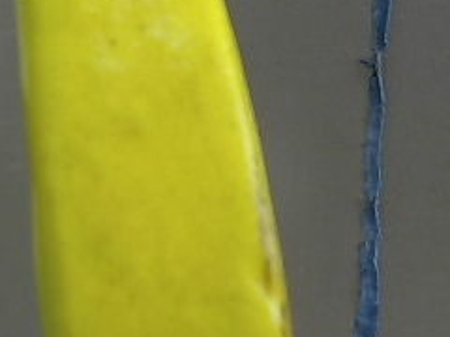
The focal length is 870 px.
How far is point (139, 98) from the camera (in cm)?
12.1
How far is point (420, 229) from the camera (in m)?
0.37
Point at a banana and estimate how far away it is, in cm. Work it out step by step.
Position in the image: (156, 246)
Endpoints: (32, 173), (257, 143)
Span in pixels = √((257 - 32)² + (173 - 143)²) = 227 px
True span ≈ 3.2 cm
Distance = focal length · true span / span in pixels = 870 · 3.2 / 227 = 12.3 cm
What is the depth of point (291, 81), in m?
0.41
